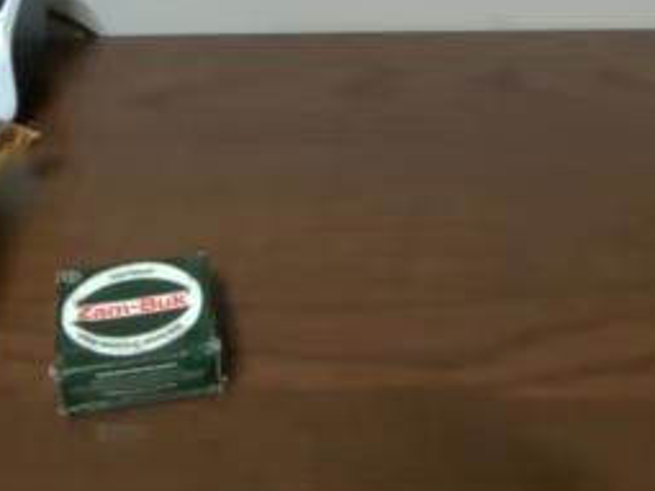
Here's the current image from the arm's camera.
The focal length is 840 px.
Seen from the camera, the round label located at <132, 309> lies at a depth of 32.6 cm.
